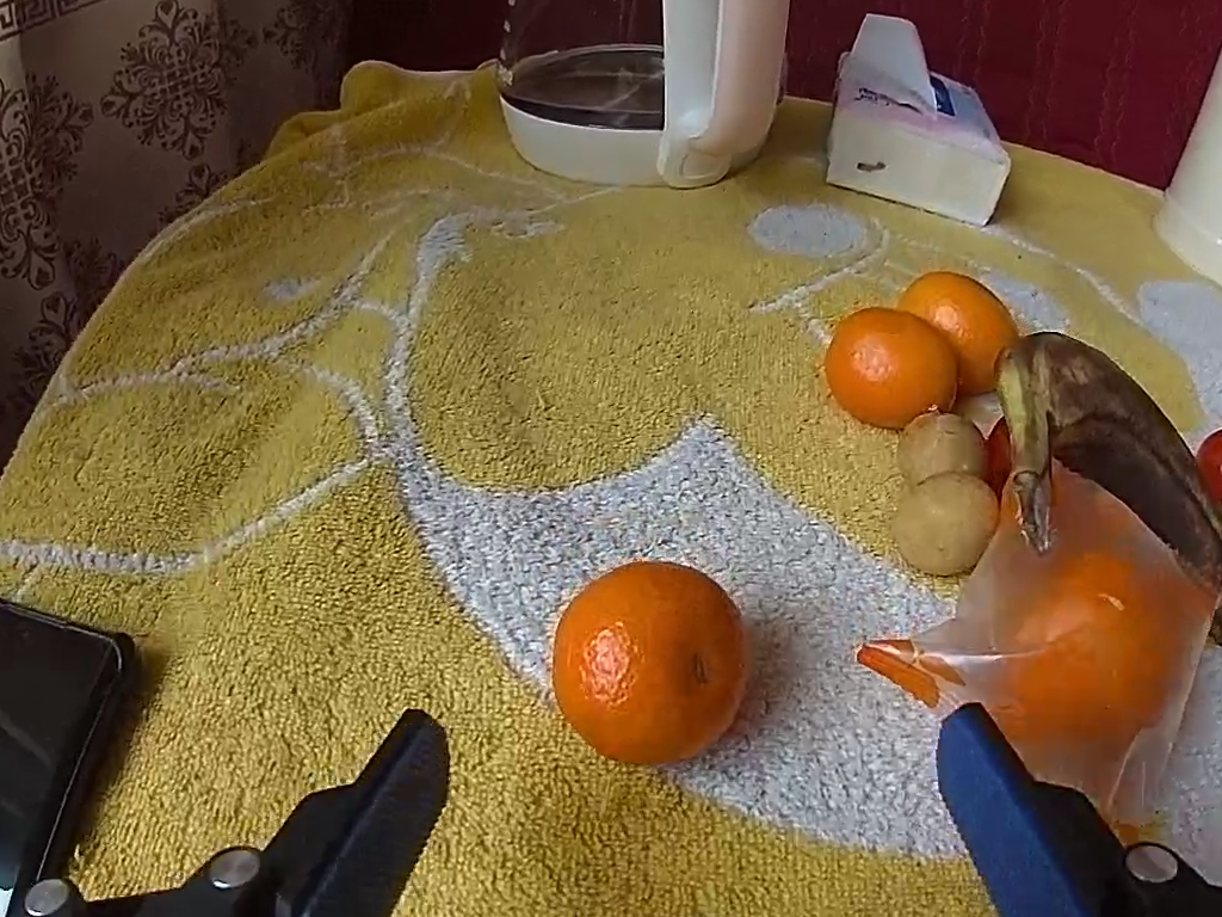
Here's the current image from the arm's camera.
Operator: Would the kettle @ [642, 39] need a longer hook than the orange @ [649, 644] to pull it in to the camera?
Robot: yes
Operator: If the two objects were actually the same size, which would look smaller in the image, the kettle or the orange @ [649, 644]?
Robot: the kettle
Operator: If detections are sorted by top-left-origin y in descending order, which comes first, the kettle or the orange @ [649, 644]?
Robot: the orange
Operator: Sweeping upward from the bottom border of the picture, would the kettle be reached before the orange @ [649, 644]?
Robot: no
